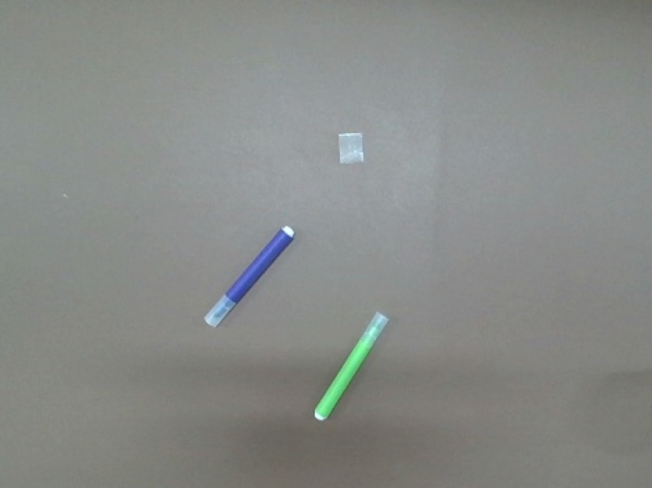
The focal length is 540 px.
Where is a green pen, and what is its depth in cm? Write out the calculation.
Pixel: (351, 366)
Edges: (317, 419), (383, 315)
Apparent size = sqrt((383 - 317)^2 + (419 - 315)^2) = 123 px
Physical size ≈ 13.2 cm
Depth = focal length * physical size / apparent size = 540 * 13.2 / 123 = 58.0 cm
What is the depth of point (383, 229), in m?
0.56
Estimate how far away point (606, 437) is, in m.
0.59
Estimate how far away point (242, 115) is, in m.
0.55
